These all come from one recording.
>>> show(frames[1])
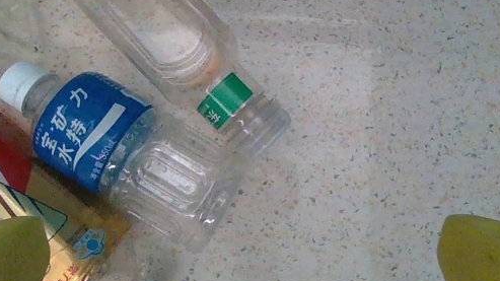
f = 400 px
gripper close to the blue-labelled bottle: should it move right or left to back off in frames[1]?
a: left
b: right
b

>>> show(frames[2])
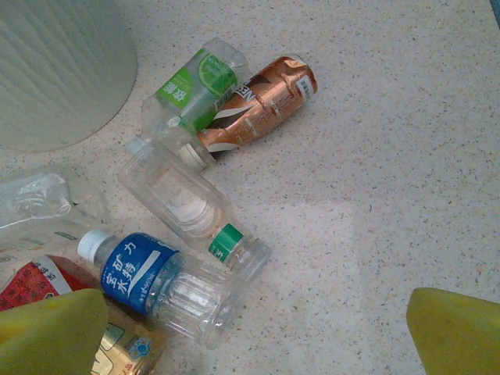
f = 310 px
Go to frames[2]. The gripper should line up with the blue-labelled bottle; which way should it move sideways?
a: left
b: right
a

